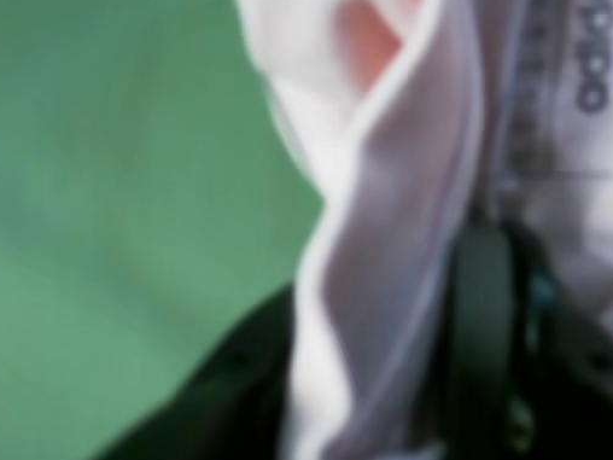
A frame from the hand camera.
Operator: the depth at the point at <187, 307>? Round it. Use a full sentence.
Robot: By my estimate, the point at <187, 307> is 15cm from the camera.
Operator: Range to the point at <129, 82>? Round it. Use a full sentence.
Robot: The range from the camera to the point at <129, 82> is 16cm.
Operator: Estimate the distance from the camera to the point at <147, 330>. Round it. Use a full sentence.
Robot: The z-distance from the camera to the point at <147, 330> is 15cm.
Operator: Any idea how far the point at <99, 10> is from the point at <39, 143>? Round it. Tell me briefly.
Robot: Straight-line distance, the point at <99, 10> to the point at <39, 143>: 3cm.
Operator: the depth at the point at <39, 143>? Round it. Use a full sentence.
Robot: The camera sees the point at <39, 143> at a depth of 17cm.
